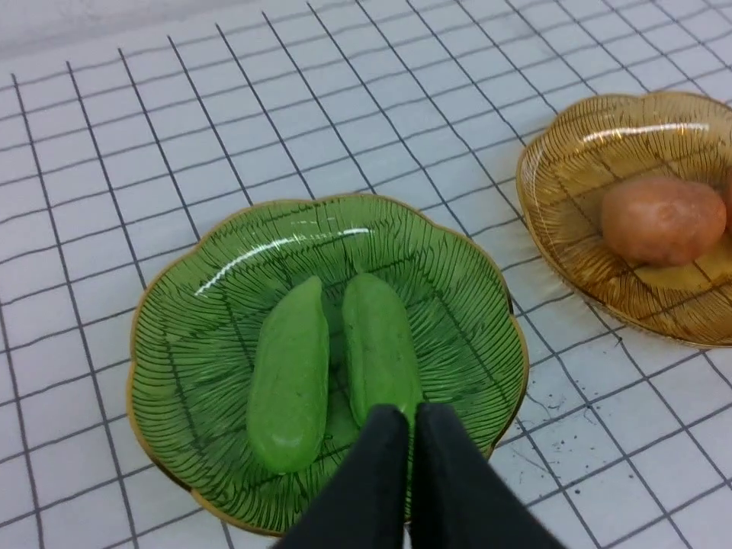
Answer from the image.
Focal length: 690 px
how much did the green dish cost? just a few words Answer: can't tell from the photo
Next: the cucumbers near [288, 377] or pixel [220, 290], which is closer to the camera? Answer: The cucumbers near [288, 377]
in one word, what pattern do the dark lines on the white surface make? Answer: grid
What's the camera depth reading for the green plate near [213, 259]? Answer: 475 millimeters
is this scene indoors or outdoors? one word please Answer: indoors
